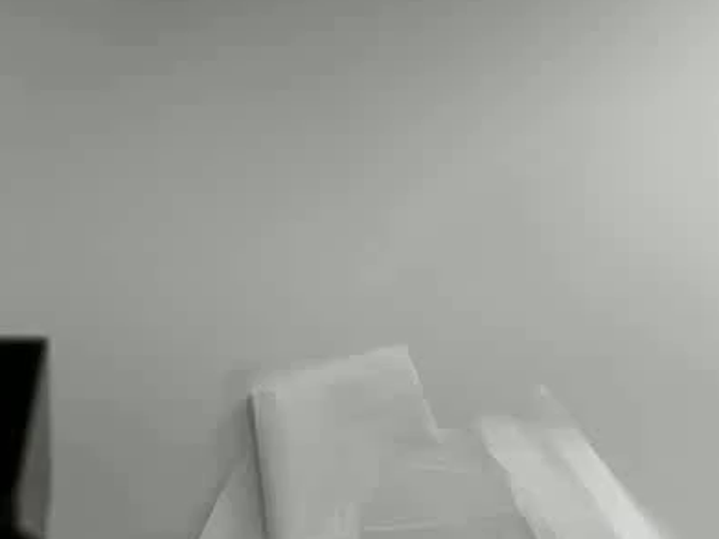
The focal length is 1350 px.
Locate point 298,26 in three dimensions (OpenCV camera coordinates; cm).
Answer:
(-2.5, -9.5, 52.9)

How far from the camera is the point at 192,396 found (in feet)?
1.934

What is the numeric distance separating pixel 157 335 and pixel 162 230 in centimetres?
4.9

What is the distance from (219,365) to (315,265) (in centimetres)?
6.3

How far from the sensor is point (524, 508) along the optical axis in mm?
583

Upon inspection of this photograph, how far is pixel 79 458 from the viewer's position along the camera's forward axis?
1.981 ft

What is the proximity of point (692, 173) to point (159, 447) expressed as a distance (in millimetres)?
252

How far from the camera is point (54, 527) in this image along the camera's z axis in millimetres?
617

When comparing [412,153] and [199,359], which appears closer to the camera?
[412,153]

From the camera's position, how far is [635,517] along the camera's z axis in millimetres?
590

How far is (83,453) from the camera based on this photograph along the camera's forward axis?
1.978ft

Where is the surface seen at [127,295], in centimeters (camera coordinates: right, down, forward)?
(-10.0, 1.1, 57.4)

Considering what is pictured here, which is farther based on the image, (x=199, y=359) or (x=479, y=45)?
(x=199, y=359)

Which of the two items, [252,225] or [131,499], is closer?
[252,225]

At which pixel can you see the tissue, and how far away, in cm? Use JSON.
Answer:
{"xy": [455, 536], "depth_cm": 59.5}

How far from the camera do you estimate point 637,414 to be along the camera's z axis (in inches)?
22.93

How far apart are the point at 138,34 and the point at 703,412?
0.278m

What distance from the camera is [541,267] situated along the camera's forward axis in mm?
560
